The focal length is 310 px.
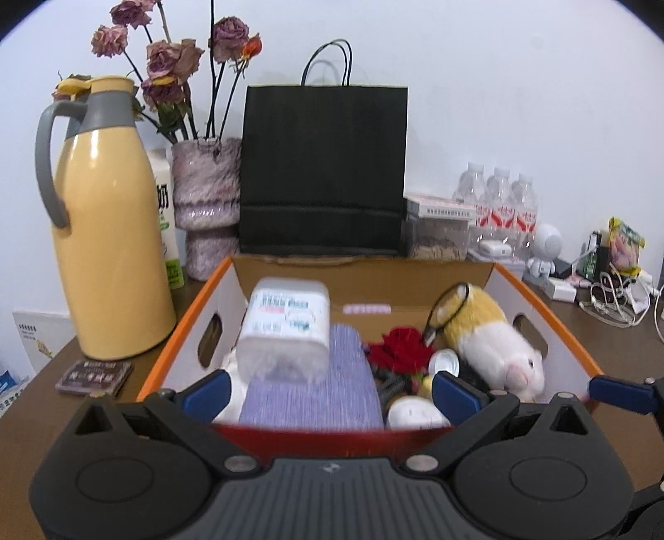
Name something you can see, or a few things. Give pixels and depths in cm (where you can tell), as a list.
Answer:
- full cardboard box (540, 298)
- cotton-swab tub (286, 328): 20.4 cm

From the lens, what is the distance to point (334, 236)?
1.546 feet

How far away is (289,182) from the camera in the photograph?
1.441 ft

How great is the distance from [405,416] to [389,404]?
24 millimetres

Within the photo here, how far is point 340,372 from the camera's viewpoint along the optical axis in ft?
0.76

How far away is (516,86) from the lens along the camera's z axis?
438 mm

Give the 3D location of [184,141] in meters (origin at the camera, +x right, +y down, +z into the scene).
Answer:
(-0.228, -0.244, 0.388)

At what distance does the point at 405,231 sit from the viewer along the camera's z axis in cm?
48.5

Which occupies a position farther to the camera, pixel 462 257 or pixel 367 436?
pixel 462 257

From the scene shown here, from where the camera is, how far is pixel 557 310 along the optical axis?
0.44 m

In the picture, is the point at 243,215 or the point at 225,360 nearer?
the point at 225,360

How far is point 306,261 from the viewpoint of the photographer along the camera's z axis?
1.113ft

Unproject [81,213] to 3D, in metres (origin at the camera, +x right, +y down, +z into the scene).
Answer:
(-0.239, -0.083, 0.212)

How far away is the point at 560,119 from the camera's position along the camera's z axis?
0.46 m

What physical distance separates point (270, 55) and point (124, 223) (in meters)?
0.42

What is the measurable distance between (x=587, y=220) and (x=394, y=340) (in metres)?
0.70

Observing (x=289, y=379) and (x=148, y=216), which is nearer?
(x=289, y=379)

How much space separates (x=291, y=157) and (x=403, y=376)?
35.2cm
